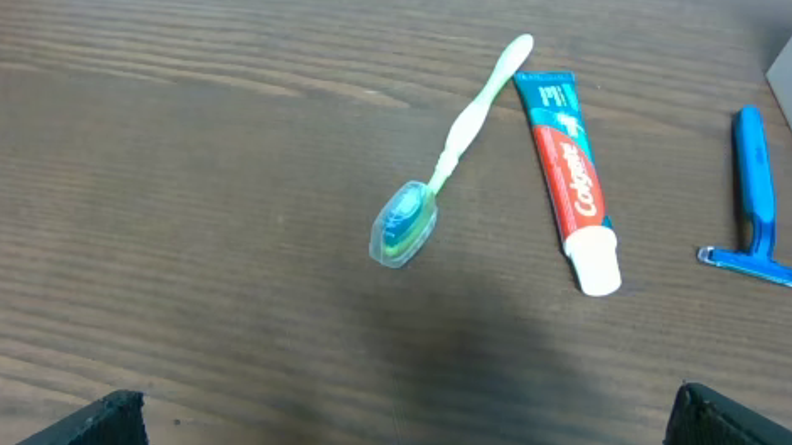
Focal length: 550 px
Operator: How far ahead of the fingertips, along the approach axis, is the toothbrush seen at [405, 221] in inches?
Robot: 5.5 in
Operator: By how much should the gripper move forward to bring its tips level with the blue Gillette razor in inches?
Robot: 5.3 in
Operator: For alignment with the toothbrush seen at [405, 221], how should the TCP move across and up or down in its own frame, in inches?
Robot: Right: 0.2 in / down: 1.2 in
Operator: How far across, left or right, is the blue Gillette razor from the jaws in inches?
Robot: Right: 6.1 in
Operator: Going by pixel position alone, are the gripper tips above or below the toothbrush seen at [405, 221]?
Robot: Below
